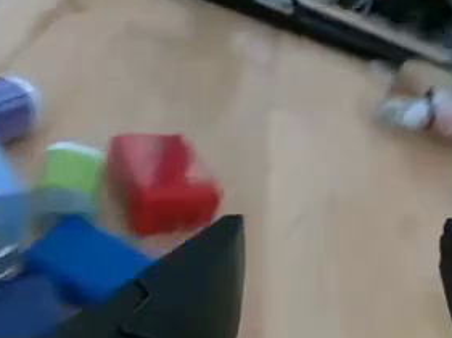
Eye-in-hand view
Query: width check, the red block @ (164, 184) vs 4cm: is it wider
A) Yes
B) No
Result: A
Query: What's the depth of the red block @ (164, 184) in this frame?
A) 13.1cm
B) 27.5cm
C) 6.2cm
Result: B
